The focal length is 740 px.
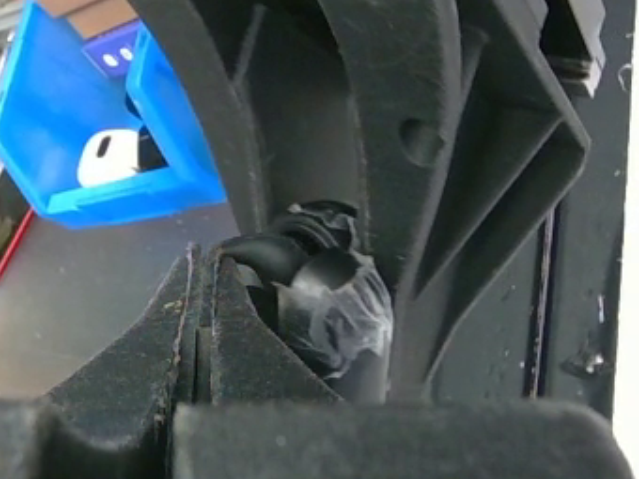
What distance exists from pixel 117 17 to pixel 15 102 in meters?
0.094

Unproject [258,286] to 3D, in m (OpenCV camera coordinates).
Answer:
(-0.011, 0.008, 0.136)

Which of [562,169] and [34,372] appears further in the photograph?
[34,372]

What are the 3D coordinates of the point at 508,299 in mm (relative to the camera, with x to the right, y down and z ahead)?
(88, 28, 362)

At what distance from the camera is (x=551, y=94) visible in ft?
0.468

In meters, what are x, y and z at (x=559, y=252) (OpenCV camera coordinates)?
(0.110, 0.005, 0.358)

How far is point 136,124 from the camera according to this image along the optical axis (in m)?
0.550

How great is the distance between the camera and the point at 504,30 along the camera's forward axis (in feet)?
0.400

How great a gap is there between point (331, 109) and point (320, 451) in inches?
5.65

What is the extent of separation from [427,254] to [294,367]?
2.72 inches

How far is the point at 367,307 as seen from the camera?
135 millimetres

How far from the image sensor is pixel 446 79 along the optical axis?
0.114 meters

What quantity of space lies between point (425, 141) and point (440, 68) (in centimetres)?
1.8

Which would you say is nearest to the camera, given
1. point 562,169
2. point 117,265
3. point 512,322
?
point 562,169

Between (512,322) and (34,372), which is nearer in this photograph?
(512,322)

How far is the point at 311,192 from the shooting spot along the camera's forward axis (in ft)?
0.567

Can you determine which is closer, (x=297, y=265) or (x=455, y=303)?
(x=297, y=265)

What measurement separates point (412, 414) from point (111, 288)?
510mm

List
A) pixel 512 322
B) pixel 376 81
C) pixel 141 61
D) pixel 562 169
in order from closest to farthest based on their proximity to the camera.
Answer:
1. pixel 376 81
2. pixel 562 169
3. pixel 512 322
4. pixel 141 61

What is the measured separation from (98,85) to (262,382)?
508 millimetres

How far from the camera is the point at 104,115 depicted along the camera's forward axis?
1.799 feet

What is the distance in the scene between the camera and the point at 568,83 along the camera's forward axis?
0.156 metres

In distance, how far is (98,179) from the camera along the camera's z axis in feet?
1.609
